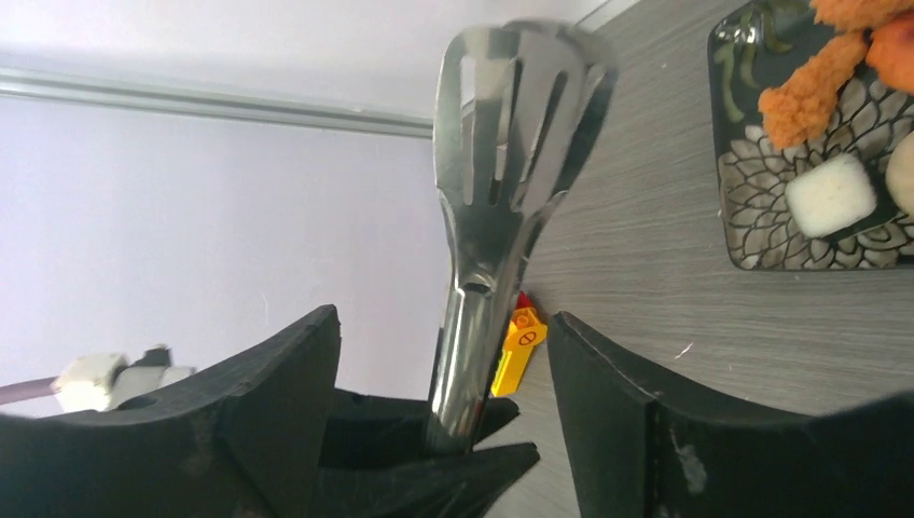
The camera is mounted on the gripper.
Is the yellow-and-red toy block on the gripper's right or left side? right
From the tips of the fingers, how far is it to the food near [829, 194]? ~272 mm
the depth at the yellow-and-red toy block? ~565 mm
